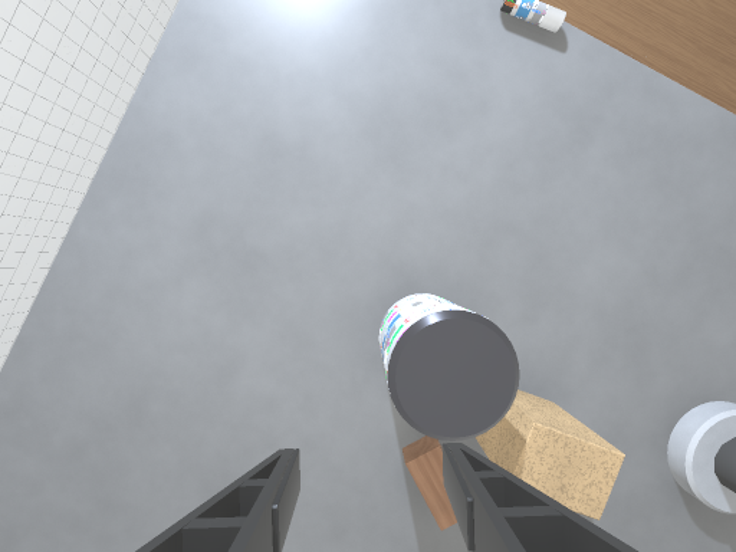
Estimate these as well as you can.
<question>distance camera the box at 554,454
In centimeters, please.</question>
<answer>21.8 cm or so.</answer>
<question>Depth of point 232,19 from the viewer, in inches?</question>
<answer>It's 11.3 in away.</answer>
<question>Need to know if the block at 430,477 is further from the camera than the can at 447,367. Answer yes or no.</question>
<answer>Yes</answer>
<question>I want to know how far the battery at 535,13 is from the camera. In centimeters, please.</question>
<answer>Roughly 27.8 cm.</answer>
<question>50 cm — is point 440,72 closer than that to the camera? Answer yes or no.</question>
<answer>Yes</answer>
